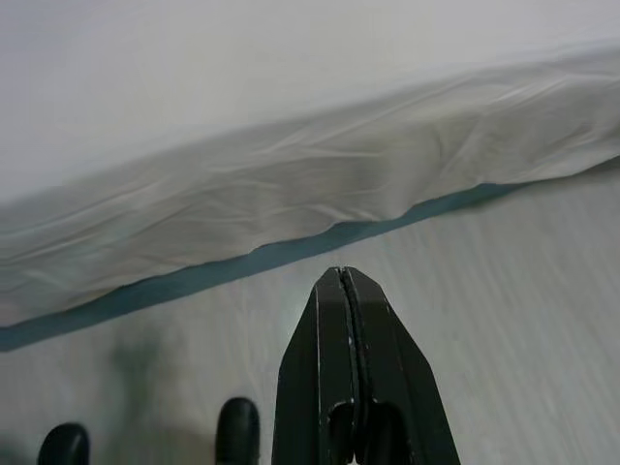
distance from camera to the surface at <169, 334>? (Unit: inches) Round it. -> The range from the camera to the surface at <169, 334> is 29 inches.
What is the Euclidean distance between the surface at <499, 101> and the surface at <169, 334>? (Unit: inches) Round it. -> A string stretched from the surface at <499, 101> to the surface at <169, 334> would measure 26 inches.
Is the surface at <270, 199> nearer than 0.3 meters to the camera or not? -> no
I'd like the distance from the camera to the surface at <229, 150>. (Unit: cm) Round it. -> The distance between the lens and the surface at <229, 150> is 37 centimeters.
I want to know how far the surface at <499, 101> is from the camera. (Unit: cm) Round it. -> The distance from the camera to the surface at <499, 101> is 43 centimeters.
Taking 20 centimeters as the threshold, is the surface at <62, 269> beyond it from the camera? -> yes
